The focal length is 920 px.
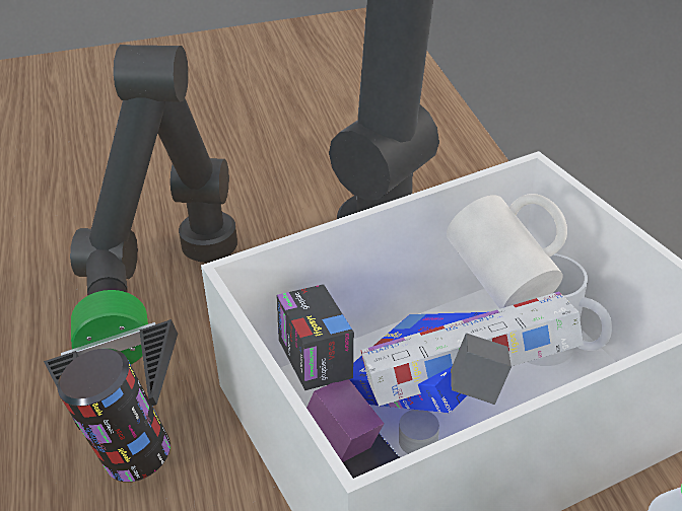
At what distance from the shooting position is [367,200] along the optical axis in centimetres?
111.6

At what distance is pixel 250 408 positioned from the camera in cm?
88.6

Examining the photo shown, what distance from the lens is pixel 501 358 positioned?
0.79 metres

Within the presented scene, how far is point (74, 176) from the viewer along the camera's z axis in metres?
1.31

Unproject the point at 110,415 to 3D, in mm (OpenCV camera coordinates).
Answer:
(-201, 139, 794)

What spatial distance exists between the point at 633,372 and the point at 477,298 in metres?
0.32

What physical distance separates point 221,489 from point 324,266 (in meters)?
0.24

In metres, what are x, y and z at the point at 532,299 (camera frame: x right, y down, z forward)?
(0.181, 0.042, 0.874)

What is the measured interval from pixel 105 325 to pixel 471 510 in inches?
15.51

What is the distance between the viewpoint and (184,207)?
49.03 inches

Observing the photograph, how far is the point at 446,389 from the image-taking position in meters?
0.82

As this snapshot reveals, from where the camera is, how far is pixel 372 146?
3.409ft

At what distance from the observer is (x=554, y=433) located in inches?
30.28

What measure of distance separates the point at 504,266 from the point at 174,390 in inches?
14.88

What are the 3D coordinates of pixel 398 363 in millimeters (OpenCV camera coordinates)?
(51, 97, 826)

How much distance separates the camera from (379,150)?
1.04 meters

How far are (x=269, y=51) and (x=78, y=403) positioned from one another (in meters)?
0.95

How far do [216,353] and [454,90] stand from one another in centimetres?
71.0
